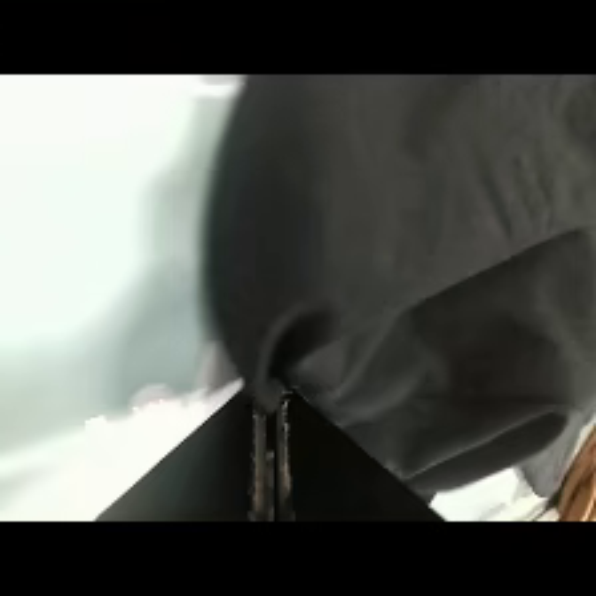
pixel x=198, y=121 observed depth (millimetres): 124
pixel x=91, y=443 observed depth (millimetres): 146
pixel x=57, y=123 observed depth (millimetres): 103
